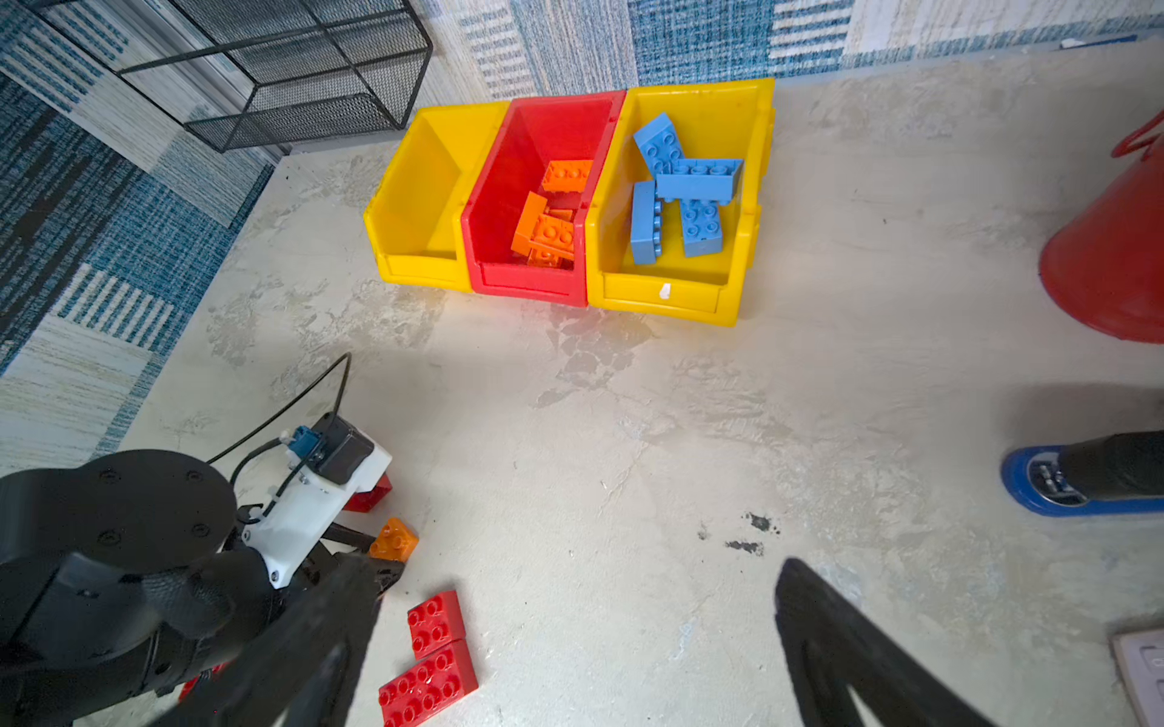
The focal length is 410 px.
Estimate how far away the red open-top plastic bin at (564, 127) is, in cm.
37.0
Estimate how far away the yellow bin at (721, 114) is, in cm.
31.9
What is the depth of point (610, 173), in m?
0.33
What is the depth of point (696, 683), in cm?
25.6
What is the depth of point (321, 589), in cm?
8.1
